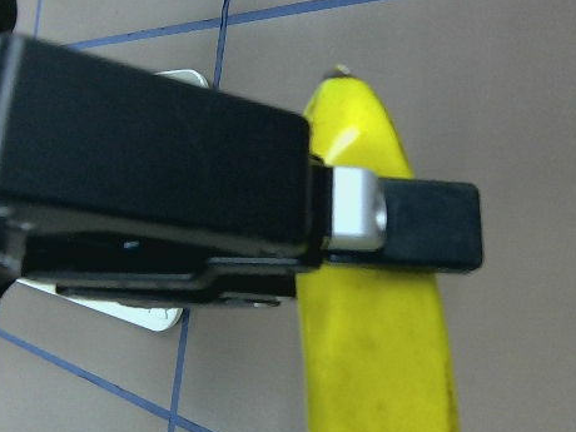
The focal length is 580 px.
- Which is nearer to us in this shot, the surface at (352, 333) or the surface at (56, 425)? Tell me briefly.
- The surface at (352, 333), I think.
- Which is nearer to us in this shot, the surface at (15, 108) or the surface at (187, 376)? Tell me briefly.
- The surface at (15, 108), I think.
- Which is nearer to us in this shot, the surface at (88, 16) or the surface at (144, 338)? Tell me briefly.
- The surface at (144, 338), I think.
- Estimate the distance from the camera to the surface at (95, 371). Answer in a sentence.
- It's 67 centimetres away.
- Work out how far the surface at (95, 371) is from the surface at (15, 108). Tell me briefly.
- Roughly 65 centimetres.
